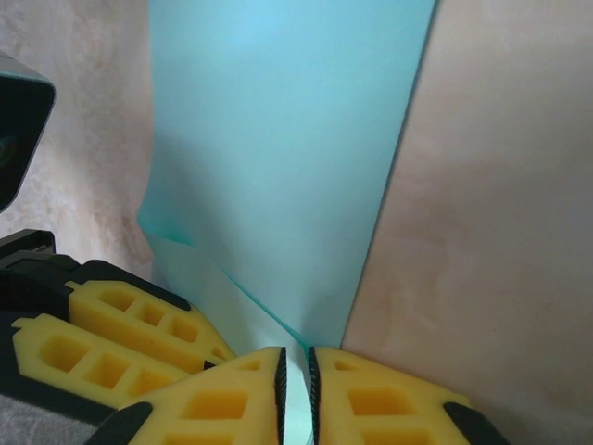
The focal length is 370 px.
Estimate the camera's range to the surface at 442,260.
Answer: 68 mm
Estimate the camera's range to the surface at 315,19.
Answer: 77 mm
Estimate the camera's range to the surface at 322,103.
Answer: 79 mm
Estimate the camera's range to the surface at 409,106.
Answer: 67 mm
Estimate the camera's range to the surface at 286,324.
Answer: 102 mm
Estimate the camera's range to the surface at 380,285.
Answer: 78 mm
